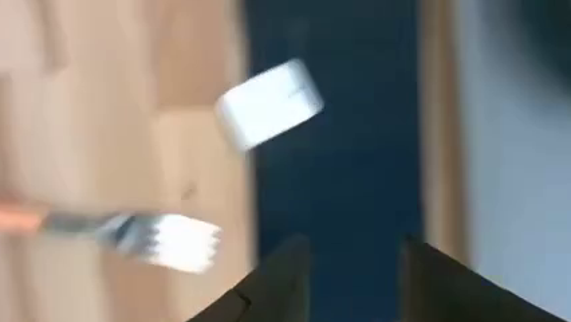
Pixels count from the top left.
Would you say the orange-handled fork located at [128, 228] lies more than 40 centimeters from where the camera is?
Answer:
No
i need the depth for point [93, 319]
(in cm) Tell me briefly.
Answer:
The camera sees point [93, 319] at a depth of 25.2 centimeters.
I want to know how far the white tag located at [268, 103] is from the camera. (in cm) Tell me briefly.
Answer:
The depth of the white tag located at [268, 103] is 25.7 centimeters.
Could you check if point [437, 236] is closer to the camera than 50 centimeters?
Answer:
Yes
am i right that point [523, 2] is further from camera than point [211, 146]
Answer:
Yes
